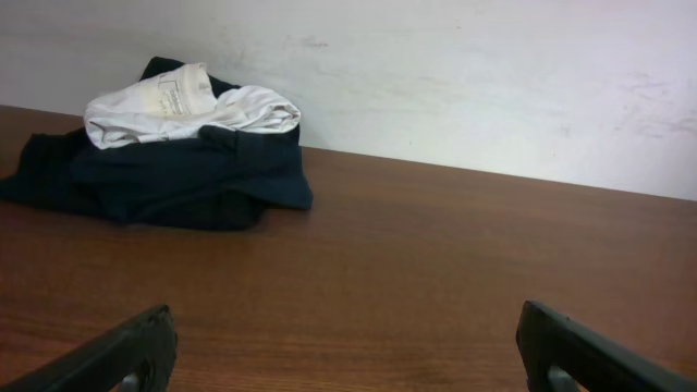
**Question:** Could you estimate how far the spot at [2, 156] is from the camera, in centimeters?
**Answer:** 45.0 cm

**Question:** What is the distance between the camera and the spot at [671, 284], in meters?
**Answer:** 0.429 m

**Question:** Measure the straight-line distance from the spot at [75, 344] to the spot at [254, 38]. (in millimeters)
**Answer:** 458 mm

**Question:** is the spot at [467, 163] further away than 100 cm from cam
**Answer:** no

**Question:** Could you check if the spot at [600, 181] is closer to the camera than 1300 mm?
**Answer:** yes

